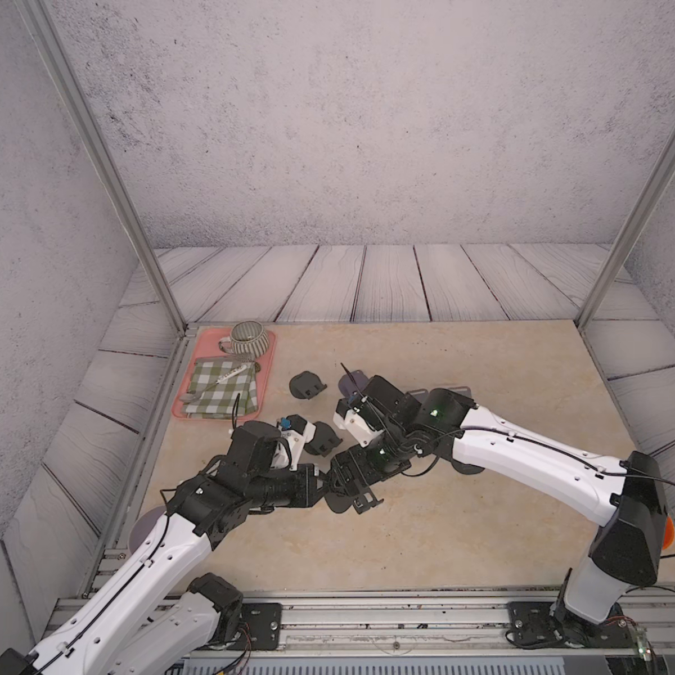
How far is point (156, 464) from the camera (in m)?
0.951
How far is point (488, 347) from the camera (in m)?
1.185
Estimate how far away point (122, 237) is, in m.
1.003
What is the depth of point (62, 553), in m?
0.690
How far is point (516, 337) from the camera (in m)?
1.207
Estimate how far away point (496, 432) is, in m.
0.499
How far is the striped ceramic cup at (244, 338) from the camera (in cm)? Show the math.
Opposite edges: (219, 338), (269, 338)
Actual span ≈ 13.0 cm
Apparent span = 269 - 219 = 50 px
Focal length ≈ 420 px
Depth = focal length × actual span / apparent span = 420 × 13.0 / 50 = 109.2 cm
